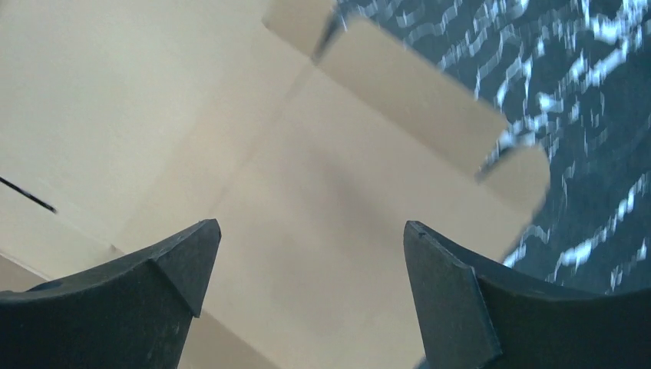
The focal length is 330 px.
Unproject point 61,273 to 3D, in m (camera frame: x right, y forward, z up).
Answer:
(-0.267, 0.331, -0.086)

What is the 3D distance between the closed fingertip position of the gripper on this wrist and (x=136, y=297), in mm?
77

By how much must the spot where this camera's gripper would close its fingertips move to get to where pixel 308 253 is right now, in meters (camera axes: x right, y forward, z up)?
(-0.009, 0.162, -0.043)

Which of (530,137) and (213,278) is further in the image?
(213,278)

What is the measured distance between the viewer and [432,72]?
0.976ft

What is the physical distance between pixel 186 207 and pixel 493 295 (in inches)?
11.80

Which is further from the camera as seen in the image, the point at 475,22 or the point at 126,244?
the point at 126,244

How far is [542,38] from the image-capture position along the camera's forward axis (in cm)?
29.0

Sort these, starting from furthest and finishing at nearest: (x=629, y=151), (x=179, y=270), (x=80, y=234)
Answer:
(x=80, y=234) → (x=629, y=151) → (x=179, y=270)

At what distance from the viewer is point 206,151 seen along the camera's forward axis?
1.032 feet

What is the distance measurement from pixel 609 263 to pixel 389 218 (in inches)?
7.81

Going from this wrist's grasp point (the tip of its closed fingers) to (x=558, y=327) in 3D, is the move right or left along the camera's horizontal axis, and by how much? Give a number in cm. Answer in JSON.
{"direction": "right", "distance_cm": 4.5}

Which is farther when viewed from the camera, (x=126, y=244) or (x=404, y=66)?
(x=126, y=244)

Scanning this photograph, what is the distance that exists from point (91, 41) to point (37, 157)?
5.04 inches

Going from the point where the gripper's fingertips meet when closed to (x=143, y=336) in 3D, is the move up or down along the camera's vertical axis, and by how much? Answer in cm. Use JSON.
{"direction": "down", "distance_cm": 2.2}

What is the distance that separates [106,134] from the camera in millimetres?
322

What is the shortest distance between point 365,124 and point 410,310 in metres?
0.176

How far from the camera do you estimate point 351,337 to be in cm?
31.2

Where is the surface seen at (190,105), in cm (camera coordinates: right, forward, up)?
(-12.9, 31.4, 7.8)

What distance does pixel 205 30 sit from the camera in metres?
0.311

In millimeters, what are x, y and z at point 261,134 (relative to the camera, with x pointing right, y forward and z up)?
(-60, 310, 49)

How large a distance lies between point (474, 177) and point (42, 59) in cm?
42.8

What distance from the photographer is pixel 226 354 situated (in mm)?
321

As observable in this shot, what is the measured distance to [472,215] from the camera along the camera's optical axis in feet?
0.983

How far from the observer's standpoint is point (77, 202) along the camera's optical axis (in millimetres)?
327

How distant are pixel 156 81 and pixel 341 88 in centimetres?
17.6

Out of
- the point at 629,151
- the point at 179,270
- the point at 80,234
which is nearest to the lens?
the point at 179,270
